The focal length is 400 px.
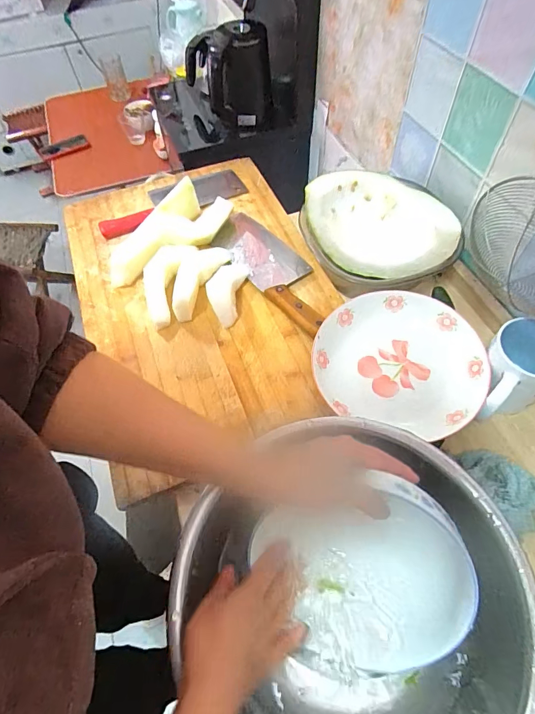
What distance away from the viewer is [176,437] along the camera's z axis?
0.293m

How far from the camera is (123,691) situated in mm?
753

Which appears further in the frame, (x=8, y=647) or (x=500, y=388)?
(x=500, y=388)

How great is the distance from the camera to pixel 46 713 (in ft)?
0.498

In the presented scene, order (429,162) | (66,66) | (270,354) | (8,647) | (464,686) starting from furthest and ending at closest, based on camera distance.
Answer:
1. (66,66)
2. (429,162)
3. (270,354)
4. (464,686)
5. (8,647)

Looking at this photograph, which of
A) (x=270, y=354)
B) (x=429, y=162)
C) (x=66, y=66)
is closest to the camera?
(x=270, y=354)

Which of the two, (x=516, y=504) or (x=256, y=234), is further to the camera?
(x=256, y=234)

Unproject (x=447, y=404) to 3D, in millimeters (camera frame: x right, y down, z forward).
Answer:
(205, 53, 451)

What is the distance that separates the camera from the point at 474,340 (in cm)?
48.1

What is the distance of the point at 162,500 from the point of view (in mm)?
1067

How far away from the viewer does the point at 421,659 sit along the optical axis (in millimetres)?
335

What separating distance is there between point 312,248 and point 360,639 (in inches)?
18.92

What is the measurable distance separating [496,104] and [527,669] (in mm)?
548

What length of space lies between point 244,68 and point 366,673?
962 mm

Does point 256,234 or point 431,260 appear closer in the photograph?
point 431,260

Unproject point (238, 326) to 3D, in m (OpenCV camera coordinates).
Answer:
(-0.041, -0.044, 0.550)

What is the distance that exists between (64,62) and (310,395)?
1981 mm

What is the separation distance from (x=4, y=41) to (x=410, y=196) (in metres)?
2.009

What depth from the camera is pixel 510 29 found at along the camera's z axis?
420mm

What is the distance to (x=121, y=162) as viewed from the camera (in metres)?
1.349

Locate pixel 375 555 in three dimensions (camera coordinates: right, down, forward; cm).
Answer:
(10.1, 18.6, 37.5)

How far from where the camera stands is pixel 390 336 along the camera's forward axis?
0.510m

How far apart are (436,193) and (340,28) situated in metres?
0.351
